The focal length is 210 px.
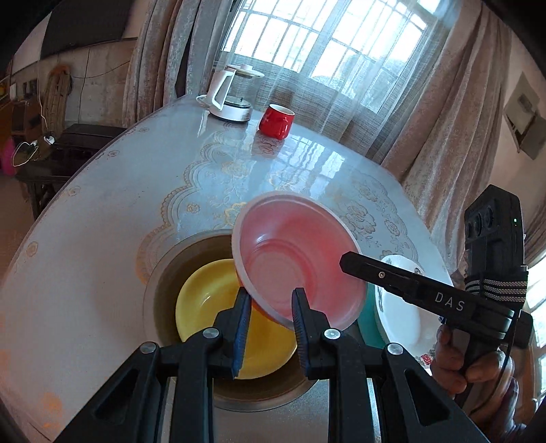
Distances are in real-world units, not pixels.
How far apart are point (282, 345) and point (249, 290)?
0.292ft

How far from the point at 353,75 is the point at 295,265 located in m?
1.085

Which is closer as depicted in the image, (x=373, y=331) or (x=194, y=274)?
(x=194, y=274)

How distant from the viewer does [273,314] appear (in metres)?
0.109

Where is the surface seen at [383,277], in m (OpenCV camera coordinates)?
(0.081, 0.029, 0.136)

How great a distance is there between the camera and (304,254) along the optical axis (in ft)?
0.644

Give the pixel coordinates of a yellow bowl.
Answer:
[205,303]

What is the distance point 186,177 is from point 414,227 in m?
0.653

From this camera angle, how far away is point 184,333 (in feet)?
0.473

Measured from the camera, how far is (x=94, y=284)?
16.4cm

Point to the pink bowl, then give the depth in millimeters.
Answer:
(300, 262), 195 millimeters

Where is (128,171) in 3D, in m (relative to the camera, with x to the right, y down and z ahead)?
(-0.244, -0.112, 0.282)

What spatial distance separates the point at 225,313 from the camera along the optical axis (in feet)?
0.306

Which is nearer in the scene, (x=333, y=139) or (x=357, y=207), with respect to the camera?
(x=357, y=207)

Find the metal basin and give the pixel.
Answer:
(160, 307)

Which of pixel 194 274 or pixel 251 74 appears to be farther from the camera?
pixel 251 74

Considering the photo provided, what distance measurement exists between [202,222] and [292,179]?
0.239m

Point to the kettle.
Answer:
[232, 95]

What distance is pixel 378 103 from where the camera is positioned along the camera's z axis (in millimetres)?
838

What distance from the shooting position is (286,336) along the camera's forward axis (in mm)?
173

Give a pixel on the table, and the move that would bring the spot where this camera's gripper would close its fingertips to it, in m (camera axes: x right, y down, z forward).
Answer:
(102,245), offset (-0.206, -0.025, 0.064)

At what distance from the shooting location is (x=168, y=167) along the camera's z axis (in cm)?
32.3
